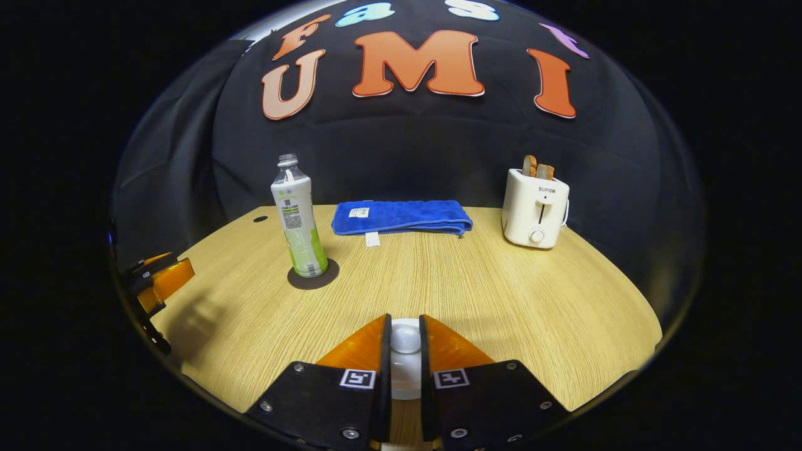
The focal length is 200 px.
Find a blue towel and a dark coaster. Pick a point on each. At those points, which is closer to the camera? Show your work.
Blue towel: pixel (435, 215), depth ≈ 52.0 cm
Dark coaster: pixel (307, 284), depth ≈ 29.0 cm
Comparison: 29.0 < 52.0
Answer: dark coaster
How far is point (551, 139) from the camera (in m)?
0.449
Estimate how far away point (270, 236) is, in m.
0.454
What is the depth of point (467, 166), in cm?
56.9
